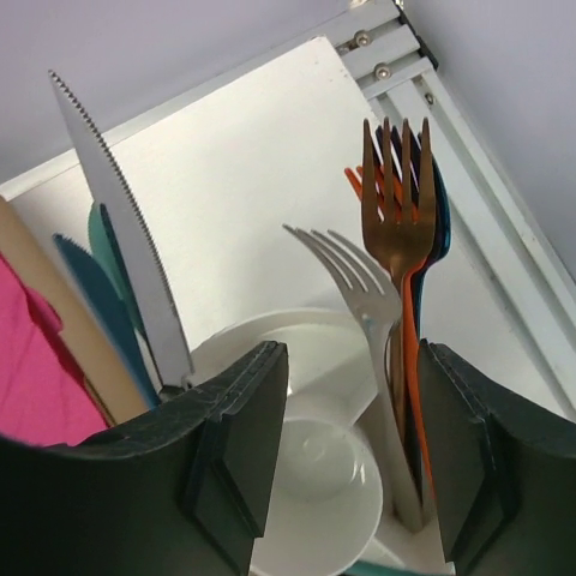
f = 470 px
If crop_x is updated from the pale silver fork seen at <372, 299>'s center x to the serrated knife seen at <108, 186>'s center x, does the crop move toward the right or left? left
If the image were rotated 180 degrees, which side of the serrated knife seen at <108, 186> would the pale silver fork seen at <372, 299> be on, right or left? left
